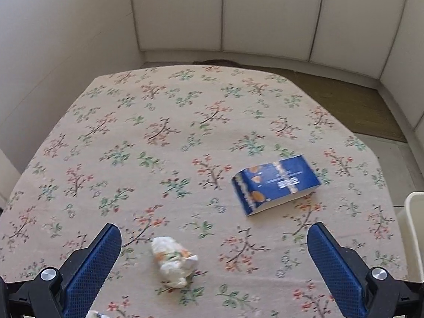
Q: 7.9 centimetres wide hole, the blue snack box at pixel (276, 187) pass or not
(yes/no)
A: Yes.
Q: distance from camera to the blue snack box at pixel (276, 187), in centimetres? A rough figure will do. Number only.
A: 27
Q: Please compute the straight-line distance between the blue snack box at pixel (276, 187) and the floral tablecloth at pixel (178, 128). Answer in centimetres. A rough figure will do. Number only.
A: 18
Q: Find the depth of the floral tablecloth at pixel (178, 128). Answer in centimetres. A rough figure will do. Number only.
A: 36
